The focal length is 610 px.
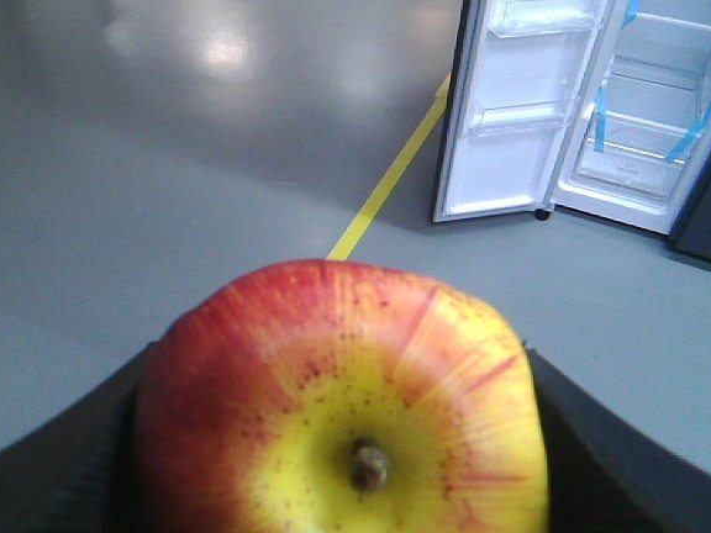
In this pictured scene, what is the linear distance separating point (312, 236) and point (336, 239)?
7.4 centimetres

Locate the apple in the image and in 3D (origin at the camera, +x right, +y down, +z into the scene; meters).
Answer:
(347, 428), at (-0.001, 0.024, 0.091)

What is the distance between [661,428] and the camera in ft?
4.736

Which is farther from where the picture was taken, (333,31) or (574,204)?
(333,31)

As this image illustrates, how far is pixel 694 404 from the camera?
149.1 centimetres

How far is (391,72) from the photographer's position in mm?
2608

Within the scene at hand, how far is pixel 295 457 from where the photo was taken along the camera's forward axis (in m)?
0.089

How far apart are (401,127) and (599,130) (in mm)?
756

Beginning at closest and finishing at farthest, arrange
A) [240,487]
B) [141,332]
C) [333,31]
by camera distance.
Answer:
[240,487] < [141,332] < [333,31]

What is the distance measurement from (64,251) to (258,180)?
63.7 cm

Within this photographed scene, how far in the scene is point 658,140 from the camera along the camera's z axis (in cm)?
174.6

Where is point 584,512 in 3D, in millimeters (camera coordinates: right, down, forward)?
(30, 32, 83)

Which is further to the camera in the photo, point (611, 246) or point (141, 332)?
point (611, 246)

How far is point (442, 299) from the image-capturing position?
3.88 inches

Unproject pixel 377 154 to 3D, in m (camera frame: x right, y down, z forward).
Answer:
(0.077, -0.403, 2.175)

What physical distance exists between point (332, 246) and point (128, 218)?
0.650 m

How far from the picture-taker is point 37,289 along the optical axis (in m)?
1.687

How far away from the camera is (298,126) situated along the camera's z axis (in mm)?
2294
